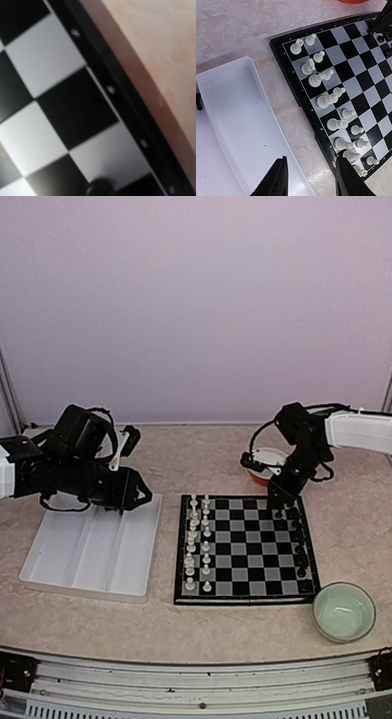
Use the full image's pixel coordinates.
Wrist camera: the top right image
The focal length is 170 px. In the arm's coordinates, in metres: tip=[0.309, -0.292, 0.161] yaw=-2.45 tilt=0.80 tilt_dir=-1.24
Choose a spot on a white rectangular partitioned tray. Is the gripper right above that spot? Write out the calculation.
White rectangular partitioned tray: at (237, 110)
Going straight down, the gripper lands at: (275, 144)
Error right in the picture ≈ -0.056 m
Error up in the picture ≈ 0.048 m
Picture right, in the arm's axes = (cos(yaw), sin(yaw)) = (cos(-2.45), sin(-2.45)) = (-0.770, -0.638)
Picture up, in the arm's axes = (-sin(yaw), cos(yaw)) = (0.638, -0.770)
Move = error right × picture right + error up × picture up = -0.056 × (-0.770, -0.638) + 0.048 × (0.638, -0.770) = (0.074, -0.001) m
New position = tip + move = (0.309, -0.292) + (0.074, -0.001) = (0.383, -0.293) m
Distance to move = √(0.074² + (-0.001)²) = 0.074 m
Lined up (within 0.02 m)? 0.074 ≥ 0.02, so no
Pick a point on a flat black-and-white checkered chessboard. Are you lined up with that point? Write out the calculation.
Flat black-and-white checkered chessboard: at (361, 76)
Going straight down, the gripper lands at: (275, 144)
Error right in the picture ≈ 0.147 m
Error up in the picture ≈ 0.110 m
Picture right, in the arm's axes = (cos(yaw), sin(yaw)) = (cos(-2.45), sin(-2.45)) = (-0.770, -0.638)
Picture up, in the arm's axes = (-sin(yaw), cos(yaw)) = (0.638, -0.770)
Move = error right × picture right + error up × picture up = 0.147 × (-0.770, -0.638) + 0.110 × (0.638, -0.770) = (-0.043, -0.178) m
New position = tip + move = (0.309, -0.292) + (-0.043, -0.178) = (0.266, -0.470) m
Distance to move = √((-0.043)² + (-0.178)²) = 0.183 m
Lined up (within 0.02 m)? 0.183 ≥ 0.02, so no
